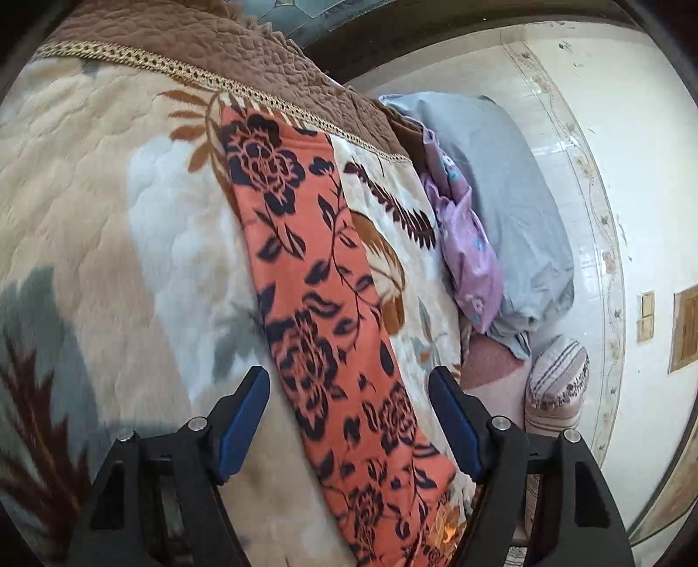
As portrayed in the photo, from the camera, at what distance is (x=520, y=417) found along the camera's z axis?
50.5 centimetres

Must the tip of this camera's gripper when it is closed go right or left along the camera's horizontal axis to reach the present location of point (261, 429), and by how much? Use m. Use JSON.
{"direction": "left", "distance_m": 0.043}

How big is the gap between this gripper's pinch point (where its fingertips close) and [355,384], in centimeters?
5.9

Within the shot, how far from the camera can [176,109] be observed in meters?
0.096

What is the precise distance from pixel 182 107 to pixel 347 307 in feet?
0.575

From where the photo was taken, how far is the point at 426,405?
31.4cm

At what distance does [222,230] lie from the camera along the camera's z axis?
12.3cm

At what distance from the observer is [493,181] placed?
1.497ft

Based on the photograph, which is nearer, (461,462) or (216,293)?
(461,462)

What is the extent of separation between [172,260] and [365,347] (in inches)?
5.74

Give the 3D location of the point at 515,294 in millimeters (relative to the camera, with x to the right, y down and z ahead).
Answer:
(331, -11, 453)

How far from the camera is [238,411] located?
75 millimetres

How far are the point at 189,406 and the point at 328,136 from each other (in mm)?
261

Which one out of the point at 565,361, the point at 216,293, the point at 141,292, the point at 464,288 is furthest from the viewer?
the point at 565,361

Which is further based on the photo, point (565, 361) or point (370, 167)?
point (565, 361)

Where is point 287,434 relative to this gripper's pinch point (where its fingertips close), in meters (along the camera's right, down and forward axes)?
(-0.033, 0.039, 0.001)

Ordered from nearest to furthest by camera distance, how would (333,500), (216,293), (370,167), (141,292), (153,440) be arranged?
(153,440) < (141,292) < (216,293) < (333,500) < (370,167)

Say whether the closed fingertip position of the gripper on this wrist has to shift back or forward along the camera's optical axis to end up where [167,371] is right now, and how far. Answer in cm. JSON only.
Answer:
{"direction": "back", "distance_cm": 4.5}

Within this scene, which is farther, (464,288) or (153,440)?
(464,288)

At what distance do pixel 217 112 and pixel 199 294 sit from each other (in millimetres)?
118

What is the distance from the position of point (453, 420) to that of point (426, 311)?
0.304 meters

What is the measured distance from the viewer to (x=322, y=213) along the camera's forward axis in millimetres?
196

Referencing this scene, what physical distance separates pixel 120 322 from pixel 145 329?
0.44 inches

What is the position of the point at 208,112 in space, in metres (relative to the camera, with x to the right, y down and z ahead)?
(-0.085, -0.115, 0.117)

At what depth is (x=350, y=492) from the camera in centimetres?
15.1

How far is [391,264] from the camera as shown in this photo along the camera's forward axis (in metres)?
0.293

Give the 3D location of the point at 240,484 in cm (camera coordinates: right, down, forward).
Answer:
(-5.1, 8.7, 9.7)
